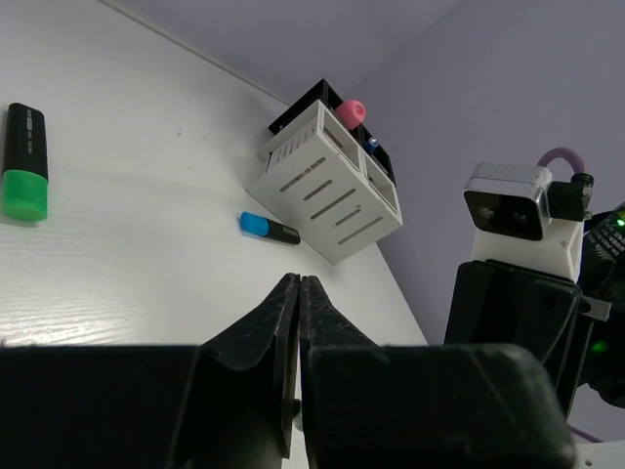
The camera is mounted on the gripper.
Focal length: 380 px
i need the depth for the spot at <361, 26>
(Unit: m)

That's 0.749 m.

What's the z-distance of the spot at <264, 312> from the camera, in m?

It's 0.102 m away.

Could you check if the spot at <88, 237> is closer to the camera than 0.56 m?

yes

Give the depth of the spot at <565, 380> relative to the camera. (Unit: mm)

It's 211 mm away.

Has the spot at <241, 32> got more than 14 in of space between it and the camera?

yes

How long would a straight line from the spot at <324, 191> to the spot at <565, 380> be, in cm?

Roughly 35.1 cm.

